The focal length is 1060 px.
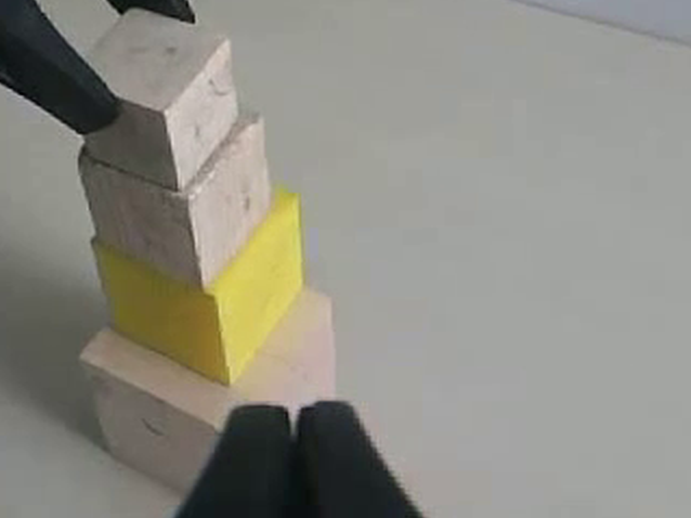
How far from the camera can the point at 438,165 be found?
2.108 ft

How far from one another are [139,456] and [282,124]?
255mm

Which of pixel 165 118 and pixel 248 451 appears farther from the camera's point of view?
pixel 165 118

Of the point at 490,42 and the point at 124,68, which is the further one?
the point at 490,42

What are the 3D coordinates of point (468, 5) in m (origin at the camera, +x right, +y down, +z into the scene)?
(0.087, -0.178, 0.748)

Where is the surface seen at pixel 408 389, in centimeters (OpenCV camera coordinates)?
(3.1, 6.4, 53.6)

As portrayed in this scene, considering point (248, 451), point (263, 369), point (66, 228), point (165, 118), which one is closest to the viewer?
point (248, 451)

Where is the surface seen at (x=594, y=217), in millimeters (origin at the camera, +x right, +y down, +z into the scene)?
(139, -24, 609)

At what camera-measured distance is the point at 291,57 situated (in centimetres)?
71.8

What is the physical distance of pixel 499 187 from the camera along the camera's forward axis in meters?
0.628

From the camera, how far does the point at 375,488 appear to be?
0.096 meters

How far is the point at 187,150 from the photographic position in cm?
35.9

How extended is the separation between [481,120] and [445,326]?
165 millimetres

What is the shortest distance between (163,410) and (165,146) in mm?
142

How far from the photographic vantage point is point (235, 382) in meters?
0.440

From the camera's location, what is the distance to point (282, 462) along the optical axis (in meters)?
0.102

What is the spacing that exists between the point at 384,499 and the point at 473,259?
19.76 inches

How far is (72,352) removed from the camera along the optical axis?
0.559m

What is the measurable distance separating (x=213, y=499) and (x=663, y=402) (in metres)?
0.466

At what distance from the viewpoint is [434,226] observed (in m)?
0.609

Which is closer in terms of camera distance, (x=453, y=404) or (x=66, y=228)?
(x=453, y=404)

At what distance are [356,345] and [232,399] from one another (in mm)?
129

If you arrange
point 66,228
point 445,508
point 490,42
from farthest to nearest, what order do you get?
point 490,42
point 66,228
point 445,508
